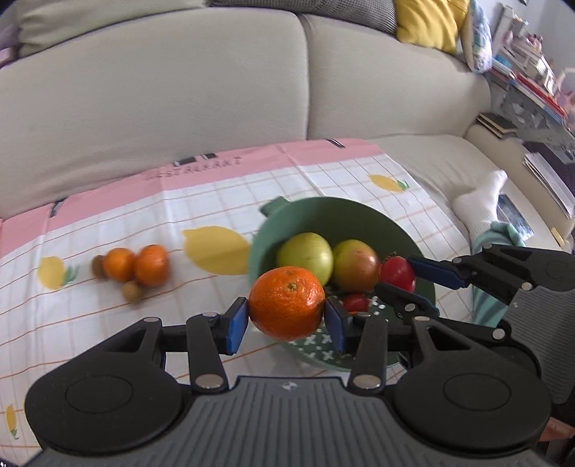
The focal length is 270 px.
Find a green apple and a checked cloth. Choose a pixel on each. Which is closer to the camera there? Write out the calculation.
Green apple: at (306, 253), depth: about 28.1 cm
Checked cloth: at (108, 323), depth: about 24.9 cm
Compare the depths: 24.9 < 28.1
Closer to the camera: checked cloth
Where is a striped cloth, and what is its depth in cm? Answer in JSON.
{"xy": [490, 304], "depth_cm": 29.2}
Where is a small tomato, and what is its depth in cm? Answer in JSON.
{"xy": [354, 302], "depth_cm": 29.8}
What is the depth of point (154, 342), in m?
0.077
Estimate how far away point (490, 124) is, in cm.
81.4
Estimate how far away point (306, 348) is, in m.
0.279
